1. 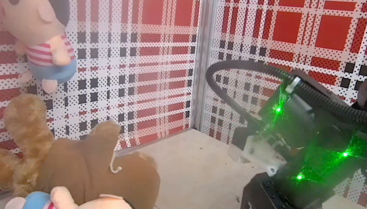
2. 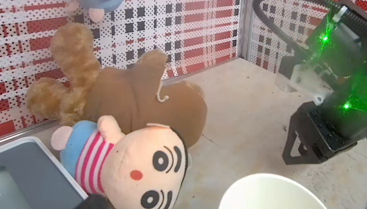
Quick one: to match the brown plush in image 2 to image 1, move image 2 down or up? down
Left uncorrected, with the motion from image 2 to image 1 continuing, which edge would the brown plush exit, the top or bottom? bottom
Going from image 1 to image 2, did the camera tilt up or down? down
